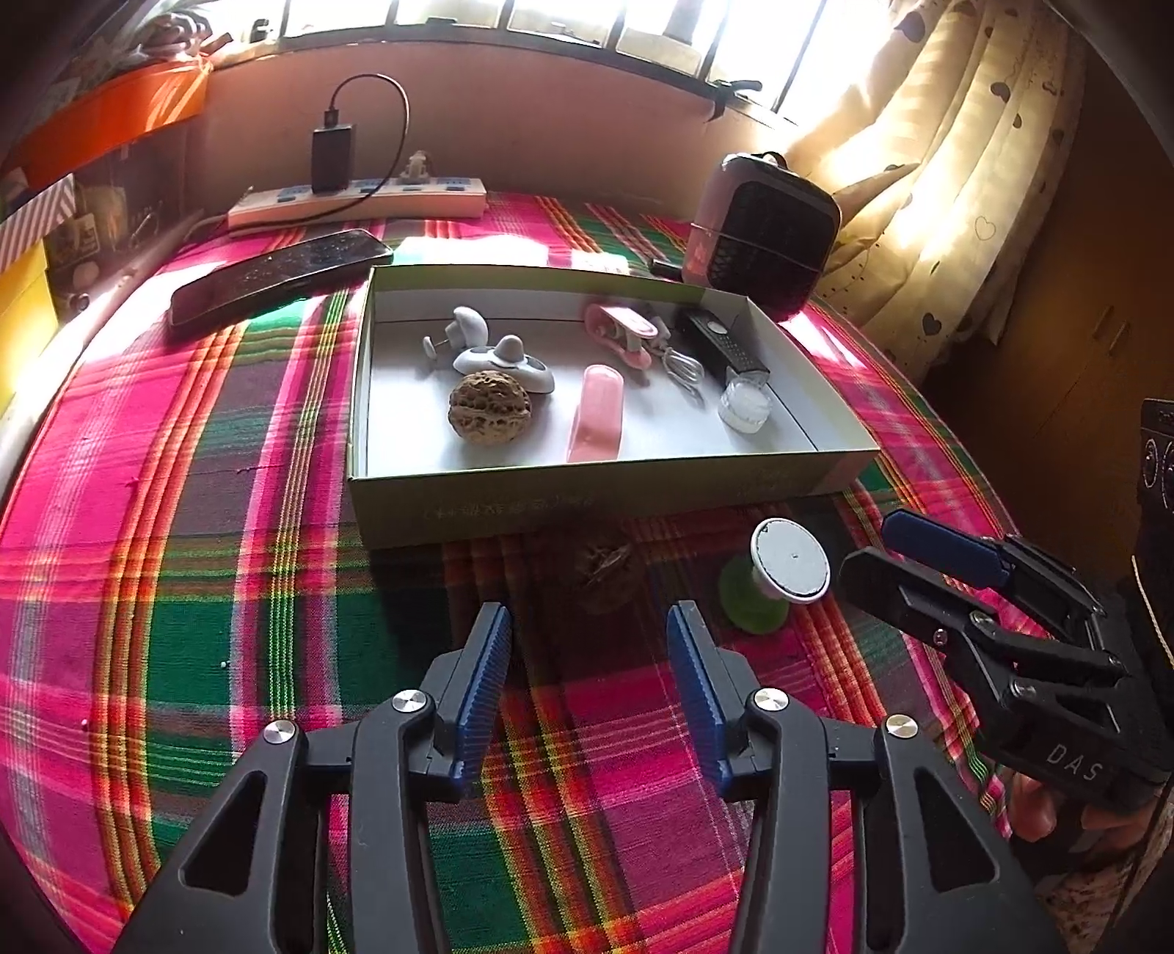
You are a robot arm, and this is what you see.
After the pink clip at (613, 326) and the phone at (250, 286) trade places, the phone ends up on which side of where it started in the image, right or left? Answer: Right.
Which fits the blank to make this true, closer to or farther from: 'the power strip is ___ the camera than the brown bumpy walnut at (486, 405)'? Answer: Farther from.
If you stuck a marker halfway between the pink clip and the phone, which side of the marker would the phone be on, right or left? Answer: Left.
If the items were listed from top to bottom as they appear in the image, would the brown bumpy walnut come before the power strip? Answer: No.
